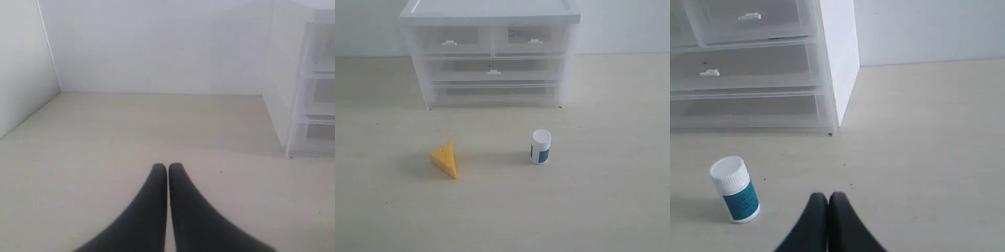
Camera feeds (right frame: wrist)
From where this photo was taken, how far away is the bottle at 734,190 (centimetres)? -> 34.4 centimetres
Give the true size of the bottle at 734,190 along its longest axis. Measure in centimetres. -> 7.7 centimetres
